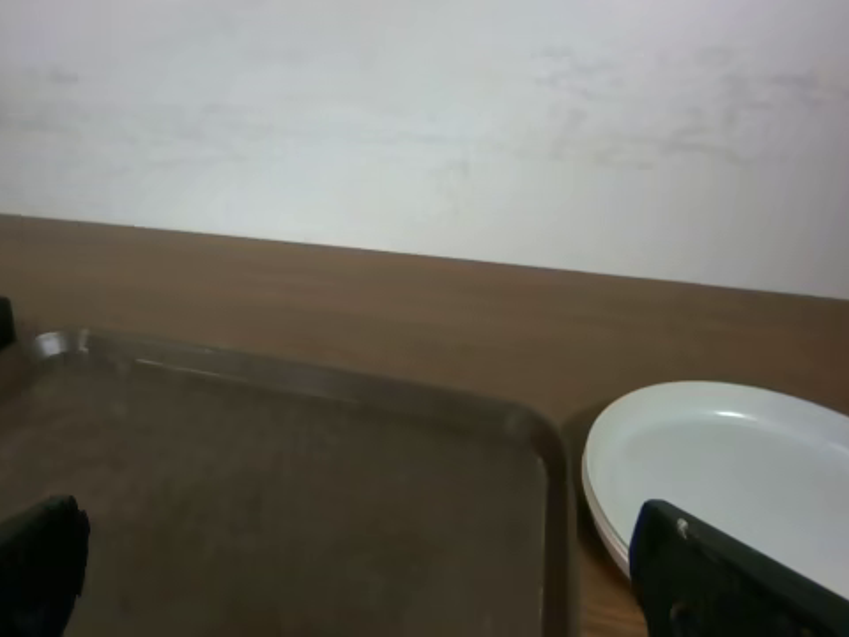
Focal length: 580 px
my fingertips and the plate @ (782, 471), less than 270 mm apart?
no

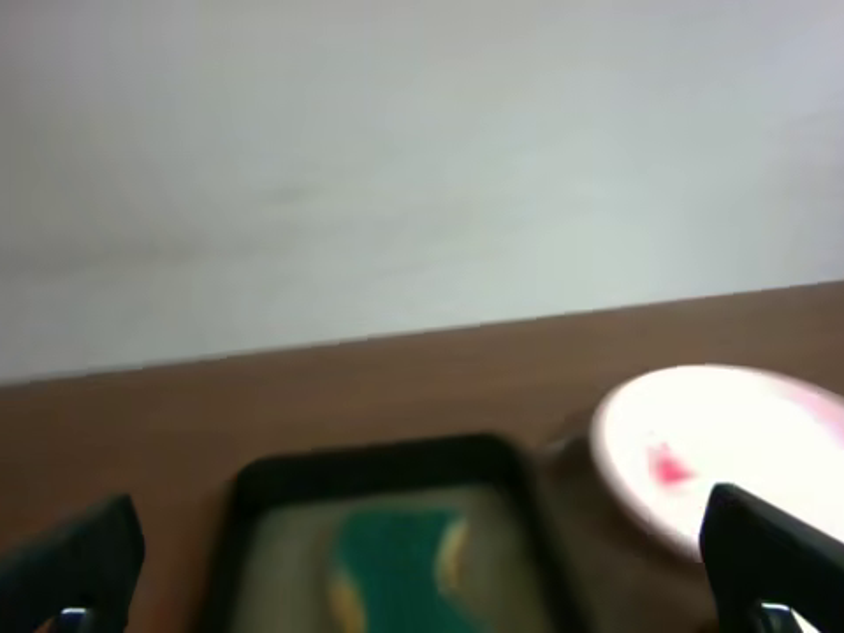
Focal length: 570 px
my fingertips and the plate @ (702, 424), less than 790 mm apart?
yes

